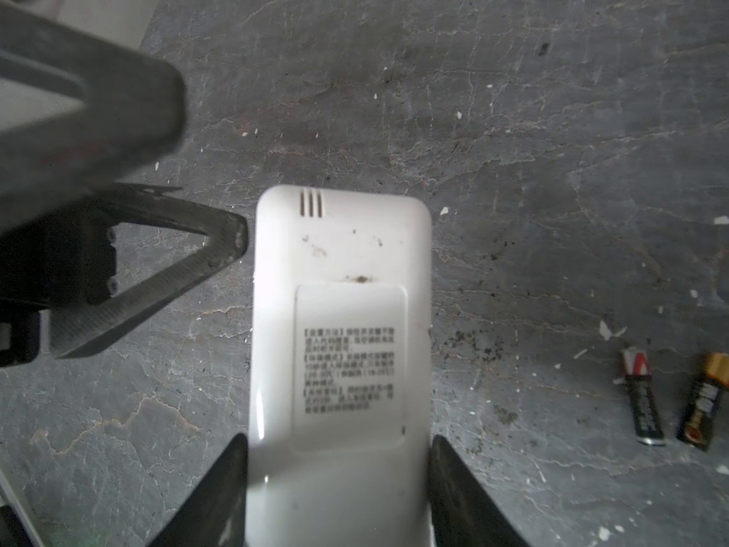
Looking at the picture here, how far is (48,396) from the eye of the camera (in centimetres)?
33.1

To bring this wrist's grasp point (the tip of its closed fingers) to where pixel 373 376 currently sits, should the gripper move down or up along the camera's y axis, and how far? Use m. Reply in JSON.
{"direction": "up", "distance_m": 0.026}

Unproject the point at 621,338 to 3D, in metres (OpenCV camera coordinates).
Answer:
(0.138, 0.033, 0.176)

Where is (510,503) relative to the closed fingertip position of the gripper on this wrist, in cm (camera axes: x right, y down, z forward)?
(8.9, 6.9, 8.2)

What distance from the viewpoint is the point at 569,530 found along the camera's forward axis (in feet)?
0.547

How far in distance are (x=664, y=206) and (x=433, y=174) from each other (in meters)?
0.129

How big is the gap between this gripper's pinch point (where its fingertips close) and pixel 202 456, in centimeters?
21.9

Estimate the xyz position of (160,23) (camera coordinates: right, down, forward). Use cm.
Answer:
(-28.4, -32.4, 40.4)

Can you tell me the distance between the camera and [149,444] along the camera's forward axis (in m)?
0.268

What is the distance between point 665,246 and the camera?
0.586 feet

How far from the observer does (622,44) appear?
0.676ft

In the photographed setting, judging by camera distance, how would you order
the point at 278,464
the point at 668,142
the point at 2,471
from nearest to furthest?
the point at 278,464, the point at 668,142, the point at 2,471

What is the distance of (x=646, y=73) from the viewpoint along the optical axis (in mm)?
199

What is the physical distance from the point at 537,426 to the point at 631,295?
0.278ft

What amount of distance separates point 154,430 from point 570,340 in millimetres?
339

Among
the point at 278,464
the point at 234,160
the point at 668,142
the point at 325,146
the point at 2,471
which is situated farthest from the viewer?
the point at 2,471

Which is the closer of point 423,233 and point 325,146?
point 423,233

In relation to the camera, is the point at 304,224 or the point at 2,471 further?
the point at 2,471

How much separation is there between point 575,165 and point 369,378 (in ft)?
0.649

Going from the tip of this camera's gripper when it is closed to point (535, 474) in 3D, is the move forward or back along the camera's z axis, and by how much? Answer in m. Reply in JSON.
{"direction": "forward", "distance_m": 0.082}

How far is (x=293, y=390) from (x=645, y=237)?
208 millimetres

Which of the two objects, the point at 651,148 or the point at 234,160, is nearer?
the point at 651,148

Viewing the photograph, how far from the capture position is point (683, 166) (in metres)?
0.183

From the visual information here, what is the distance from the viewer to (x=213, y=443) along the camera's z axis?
0.246 metres

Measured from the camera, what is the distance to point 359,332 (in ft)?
0.263

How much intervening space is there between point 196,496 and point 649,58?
29.8 centimetres

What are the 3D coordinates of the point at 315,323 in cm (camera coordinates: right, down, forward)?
(-1.3, 1.2, 7.8)
